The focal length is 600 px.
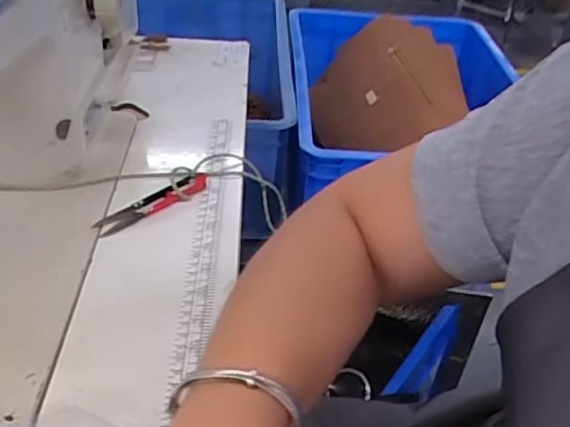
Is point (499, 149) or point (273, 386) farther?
point (499, 149)

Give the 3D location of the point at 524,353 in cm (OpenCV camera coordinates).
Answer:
(11.6, 6.8, 29.1)

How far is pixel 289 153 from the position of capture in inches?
32.40

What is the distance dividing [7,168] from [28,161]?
18mm

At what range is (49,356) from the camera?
0.380 m

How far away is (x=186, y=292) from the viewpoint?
0.431m

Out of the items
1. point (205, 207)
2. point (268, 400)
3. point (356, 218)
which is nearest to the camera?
point (268, 400)

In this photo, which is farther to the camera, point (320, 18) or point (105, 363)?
point (320, 18)

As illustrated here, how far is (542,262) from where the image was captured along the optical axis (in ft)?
0.944

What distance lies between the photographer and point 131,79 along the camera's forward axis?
64.7 centimetres

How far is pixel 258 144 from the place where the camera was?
783 mm

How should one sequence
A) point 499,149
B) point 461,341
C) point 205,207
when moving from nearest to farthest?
point 499,149, point 205,207, point 461,341

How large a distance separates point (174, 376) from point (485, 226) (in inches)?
8.15

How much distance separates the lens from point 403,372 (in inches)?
35.35

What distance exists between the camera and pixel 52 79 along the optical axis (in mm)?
462

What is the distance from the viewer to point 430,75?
914 mm

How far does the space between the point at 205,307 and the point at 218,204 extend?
0.121 meters

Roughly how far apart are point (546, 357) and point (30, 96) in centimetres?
38.8

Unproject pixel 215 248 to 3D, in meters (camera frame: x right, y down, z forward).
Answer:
(-0.054, 0.027, 0.471)

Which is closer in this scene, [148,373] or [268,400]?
[268,400]

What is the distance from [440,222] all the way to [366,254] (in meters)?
0.047

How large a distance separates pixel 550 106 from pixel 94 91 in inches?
17.35

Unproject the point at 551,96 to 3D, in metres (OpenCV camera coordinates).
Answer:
(0.131, -0.057, 0.294)
